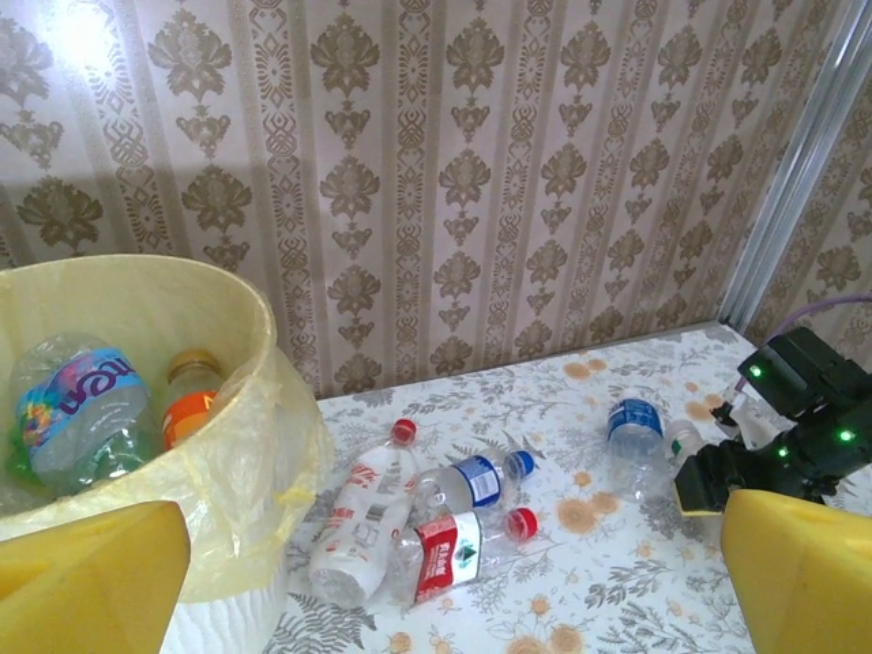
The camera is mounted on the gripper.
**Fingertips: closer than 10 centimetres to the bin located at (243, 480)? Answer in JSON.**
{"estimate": false}

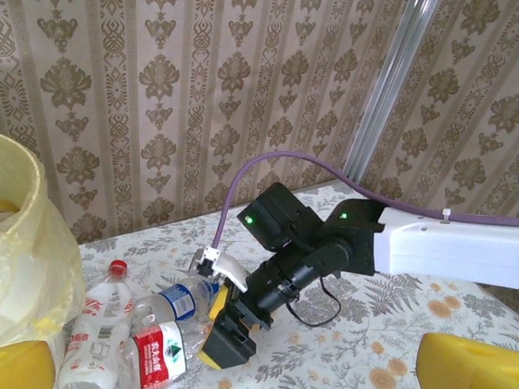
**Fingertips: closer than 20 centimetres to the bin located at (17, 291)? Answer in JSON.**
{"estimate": false}

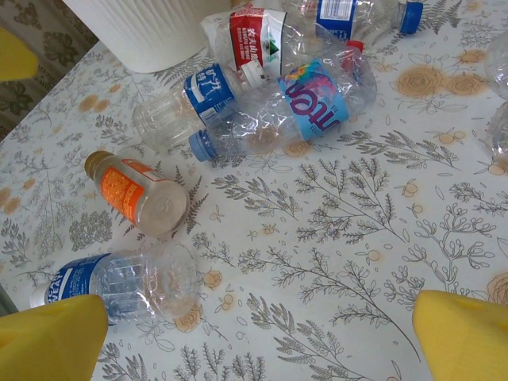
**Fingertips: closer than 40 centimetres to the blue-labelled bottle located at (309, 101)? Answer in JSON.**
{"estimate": true}

